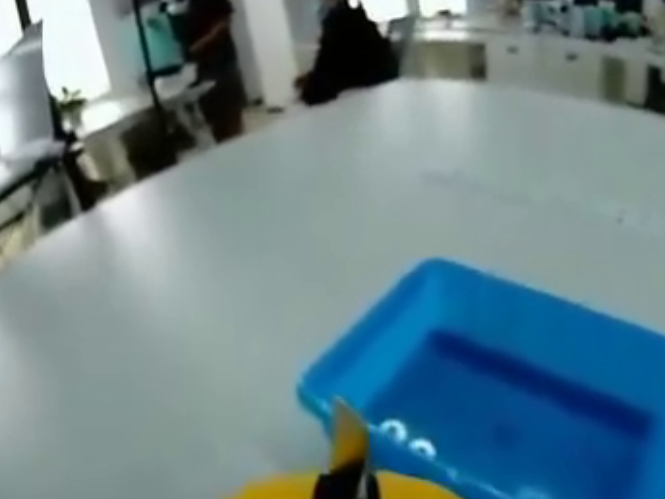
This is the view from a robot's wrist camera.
Distance of the point at (559, 480) from the lens?
[1] 0.16 metres [2] 0.33 metres [3] 0.68 metres [4] 1.41 metres
=> [1] 0.16 metres
Depth of the point at (60, 16) from the viewer?
[1] 6.48 metres [2] 2.78 metres [3] 4.25 metres [4] 1.82 metres
=> [2] 2.78 metres
Work out how far the point at (60, 70) is from the camera's viewpoint.
[1] 1.80 metres [2] 5.00 metres [3] 1.08 metres [4] 3.00 metres
=> [4] 3.00 metres
